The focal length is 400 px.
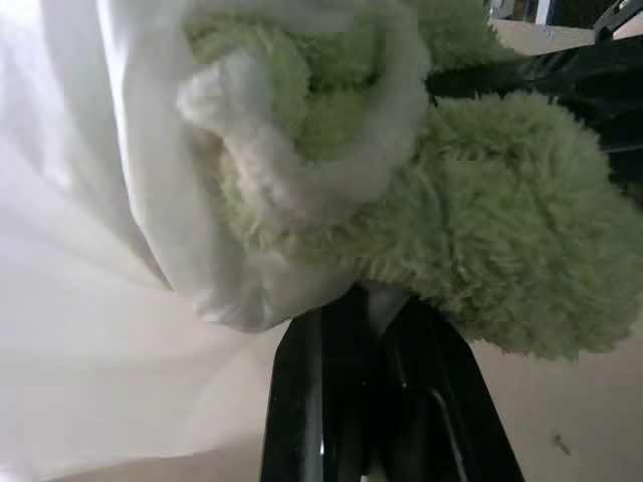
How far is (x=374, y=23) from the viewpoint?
62 millimetres

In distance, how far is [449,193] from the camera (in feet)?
0.200

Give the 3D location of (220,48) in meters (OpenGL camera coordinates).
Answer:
(-0.014, 0.028, -0.056)

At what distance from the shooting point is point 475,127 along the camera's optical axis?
6.3 cm

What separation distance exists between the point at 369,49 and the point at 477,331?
0.167ft

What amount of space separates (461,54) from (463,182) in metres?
0.028

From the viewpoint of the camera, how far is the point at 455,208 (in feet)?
0.200

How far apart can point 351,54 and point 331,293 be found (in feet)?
0.124

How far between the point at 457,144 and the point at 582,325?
0.038 meters

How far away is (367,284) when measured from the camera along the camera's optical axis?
6.9 centimetres

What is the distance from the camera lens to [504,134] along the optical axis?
0.063 meters

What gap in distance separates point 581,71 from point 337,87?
41 mm

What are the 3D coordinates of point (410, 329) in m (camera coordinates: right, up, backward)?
(0.014, -0.014, -0.063)

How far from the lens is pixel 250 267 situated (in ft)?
0.205

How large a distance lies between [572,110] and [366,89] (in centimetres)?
3.3

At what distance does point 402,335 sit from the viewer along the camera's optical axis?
0.062m

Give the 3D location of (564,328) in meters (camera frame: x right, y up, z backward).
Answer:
(0.042, -0.015, -0.069)

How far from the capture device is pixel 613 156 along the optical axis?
62mm
